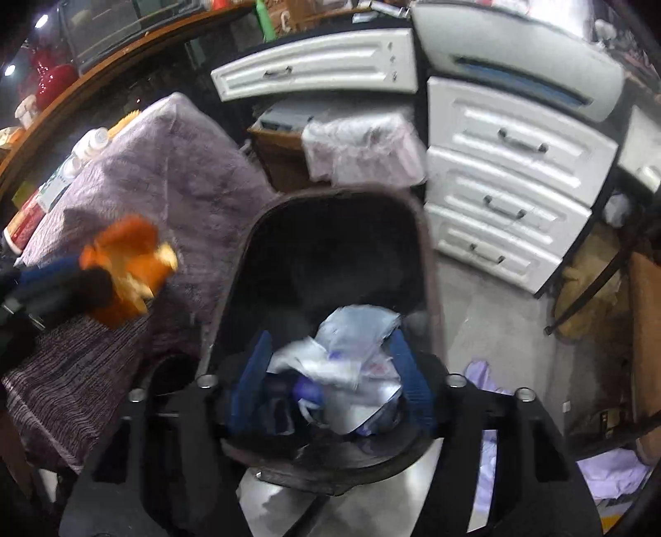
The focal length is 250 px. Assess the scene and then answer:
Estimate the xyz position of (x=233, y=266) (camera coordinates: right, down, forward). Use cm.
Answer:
(-10.7, 0.0, 26.7)

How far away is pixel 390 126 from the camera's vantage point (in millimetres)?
524

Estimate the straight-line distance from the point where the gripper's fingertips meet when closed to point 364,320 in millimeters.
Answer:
345

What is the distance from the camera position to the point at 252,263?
0.963ft

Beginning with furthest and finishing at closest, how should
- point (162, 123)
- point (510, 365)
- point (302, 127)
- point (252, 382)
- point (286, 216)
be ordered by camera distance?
point (302, 127) > point (510, 365) > point (286, 216) > point (162, 123) > point (252, 382)

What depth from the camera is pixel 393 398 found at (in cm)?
35.5

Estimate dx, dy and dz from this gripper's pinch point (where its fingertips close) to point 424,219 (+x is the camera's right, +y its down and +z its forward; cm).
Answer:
(9.6, -8.5, 11.8)

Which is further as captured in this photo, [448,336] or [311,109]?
[311,109]

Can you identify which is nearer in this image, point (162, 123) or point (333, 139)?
point (162, 123)

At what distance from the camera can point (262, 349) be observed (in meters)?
0.10

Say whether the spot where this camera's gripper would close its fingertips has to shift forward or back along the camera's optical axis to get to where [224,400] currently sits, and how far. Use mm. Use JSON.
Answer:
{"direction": "back", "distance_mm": 58}

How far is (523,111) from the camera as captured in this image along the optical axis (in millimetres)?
310

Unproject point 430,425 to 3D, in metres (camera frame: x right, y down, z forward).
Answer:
(0.032, 0.052, 0.066)

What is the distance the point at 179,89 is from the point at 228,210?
1.74 m

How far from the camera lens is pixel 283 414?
1.084 feet

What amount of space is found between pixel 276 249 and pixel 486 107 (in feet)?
1.59

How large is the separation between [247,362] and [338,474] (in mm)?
122

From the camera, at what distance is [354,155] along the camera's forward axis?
63.1cm

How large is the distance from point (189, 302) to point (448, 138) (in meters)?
0.58

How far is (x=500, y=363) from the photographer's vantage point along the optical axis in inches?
23.01

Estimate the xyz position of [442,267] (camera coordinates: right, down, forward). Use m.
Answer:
(0.380, 0.001, 0.805)

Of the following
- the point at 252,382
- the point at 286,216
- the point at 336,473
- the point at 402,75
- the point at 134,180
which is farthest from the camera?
the point at 402,75

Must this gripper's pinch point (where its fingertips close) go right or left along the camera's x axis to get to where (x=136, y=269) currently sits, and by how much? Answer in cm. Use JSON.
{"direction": "left", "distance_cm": 9.4}

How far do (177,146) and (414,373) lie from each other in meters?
0.31

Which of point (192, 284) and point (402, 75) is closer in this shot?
point (192, 284)

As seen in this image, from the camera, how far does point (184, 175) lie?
0.836ft

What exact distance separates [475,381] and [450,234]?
0.43 m
